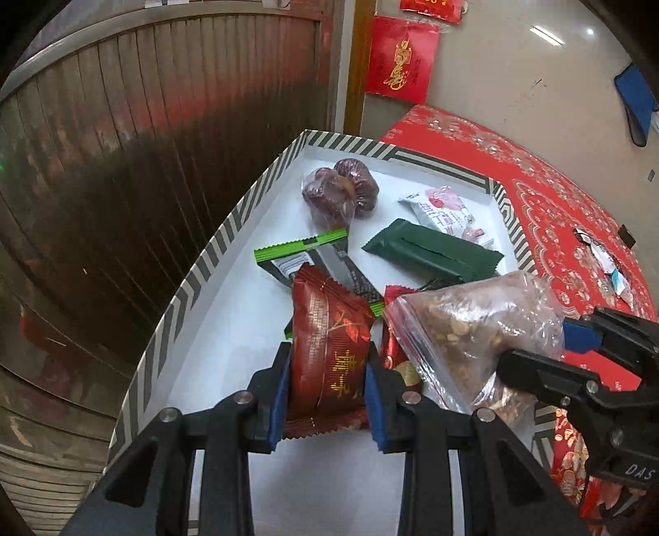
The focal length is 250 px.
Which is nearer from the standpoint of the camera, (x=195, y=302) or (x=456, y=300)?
(x=456, y=300)

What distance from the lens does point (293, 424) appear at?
98 mm

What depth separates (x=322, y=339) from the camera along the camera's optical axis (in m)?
0.101

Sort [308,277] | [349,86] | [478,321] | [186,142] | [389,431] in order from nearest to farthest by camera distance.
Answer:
[389,431] < [478,321] < [308,277] < [186,142] < [349,86]

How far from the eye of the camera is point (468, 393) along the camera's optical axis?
9.3cm

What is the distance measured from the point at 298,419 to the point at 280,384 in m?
0.026

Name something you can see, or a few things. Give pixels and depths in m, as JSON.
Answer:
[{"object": "pink-and-white packet", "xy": [445, 210], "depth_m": 0.194}, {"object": "dark green packet", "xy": [433, 251], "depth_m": 0.156}, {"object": "striped-rim tray", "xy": [214, 247], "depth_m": 0.140}, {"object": "green-edged packet", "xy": [304, 251], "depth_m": 0.144}, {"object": "dark red snack packet", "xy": [329, 351], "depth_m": 0.100}]

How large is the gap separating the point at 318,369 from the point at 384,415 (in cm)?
3.5

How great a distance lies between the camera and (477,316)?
0.093m

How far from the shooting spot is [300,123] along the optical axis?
46.8 cm

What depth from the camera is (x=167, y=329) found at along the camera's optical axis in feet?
0.361

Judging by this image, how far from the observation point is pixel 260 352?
0.451 ft

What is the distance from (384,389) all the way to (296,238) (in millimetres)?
132

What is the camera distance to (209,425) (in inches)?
2.44

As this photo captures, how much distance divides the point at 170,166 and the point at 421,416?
32.9 cm

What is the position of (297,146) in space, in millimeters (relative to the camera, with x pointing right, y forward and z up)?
(-27, 222, 135)

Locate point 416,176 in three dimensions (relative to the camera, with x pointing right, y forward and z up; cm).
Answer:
(9.8, 24.0, 11.5)

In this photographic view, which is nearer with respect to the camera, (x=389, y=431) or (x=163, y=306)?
(x=389, y=431)
